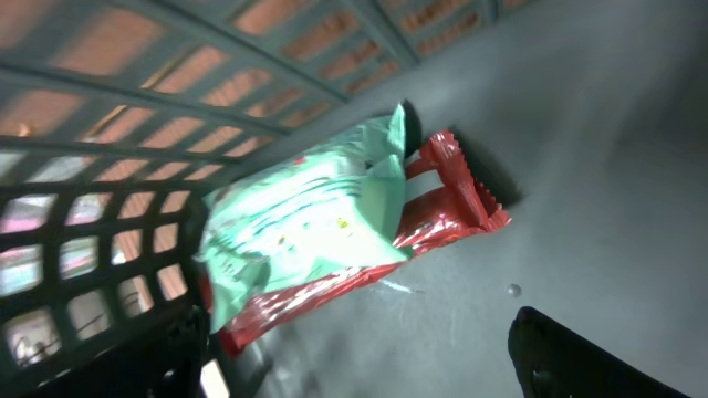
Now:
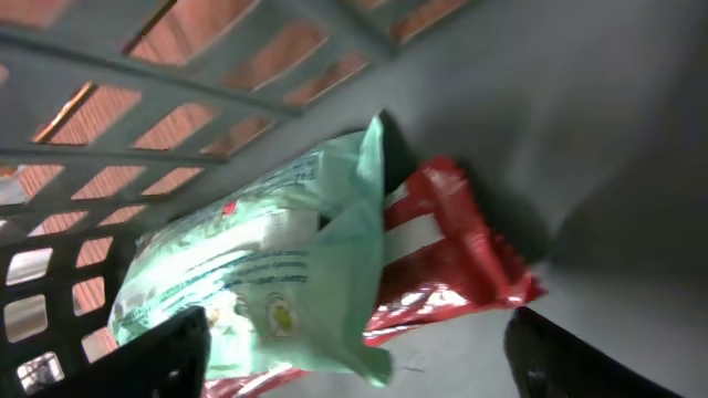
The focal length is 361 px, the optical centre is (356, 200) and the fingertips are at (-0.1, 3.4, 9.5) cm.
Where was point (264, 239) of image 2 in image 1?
[331, 173]
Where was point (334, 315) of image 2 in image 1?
[376, 224]
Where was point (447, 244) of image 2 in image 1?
[445, 190]
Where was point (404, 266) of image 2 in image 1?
[417, 204]
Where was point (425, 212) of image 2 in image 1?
[431, 168]
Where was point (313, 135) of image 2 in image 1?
[356, 117]
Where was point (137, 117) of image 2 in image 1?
[259, 91]
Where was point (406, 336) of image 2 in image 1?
[414, 265]
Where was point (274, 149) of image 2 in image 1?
[327, 126]
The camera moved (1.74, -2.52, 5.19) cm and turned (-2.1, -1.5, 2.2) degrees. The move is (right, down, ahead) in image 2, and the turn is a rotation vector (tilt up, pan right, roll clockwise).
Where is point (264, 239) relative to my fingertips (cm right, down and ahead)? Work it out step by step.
In image 1: (331, 173)
Lens distortion: small
Corrected for the turn = (331, 173) rotated by (2.1, 1.5, -2.2) degrees = (339, 161)
Parallax in y = 161 - 239 = -78 px
Pixels from centre = 161 - 200 = -39 px
Depth = (focal length × move down - pixels from centre × move ahead) / parallax = (361 × (-2.52) - (-39) × 5.19) / (-78) = (-909.72 - (-202.41)) / (-78) = -707.31 / (-78) = 9.1 cm
Right of the camera = (x - centre x) × depth / focal length = (264 - 356) × 9.1 / 361 = -2.3 cm
Down from the camera = (y - centre y) × depth / focal length = (239 - 200) × 9.1 / 361 = 1.0 cm
Offset = (right, down, depth) - fingertips = (-2.3, 1.0, 9.1) - (-0.1, 3.4, 9.5) = (-2.2, -2.4, -0.4) cm
Is that point where the fingertips would close? no
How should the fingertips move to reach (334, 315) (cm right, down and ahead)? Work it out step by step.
In image 1: (376, 224)
Lens distortion: small
Corrected for the turn = (376, 224) rotated by (2.1, 1.5, -2.2) degrees = (386, 210)
Parallax in y = 210 - 315 = -105 px
Pixels from centre = 210 - 200 = 10 px
Depth = (focal length × move down - pixels from centre × move ahead) / parallax = (361 × (-2.52) - 10 × 5.19) / (-105) = (-909.72 - 51.9) / (-105) = -961.62 / (-105) = 9.2 cm
Right of the camera = (x - centre x) × depth / focal length = (334 - 356) × 9.2 / 361 = -0.6 cm
Down from the camera = (y - centre y) × depth / focal length = (315 - 200) × 9.2 / 361 = 2.9 cm
Offset = (right, down, depth) - fingertips = (-0.6, 2.9, 9.2) - (-0.1, 3.4, 9.5) = (-0.5, -0.5, -0.3) cm
Is that point where the fingertips would close? yes
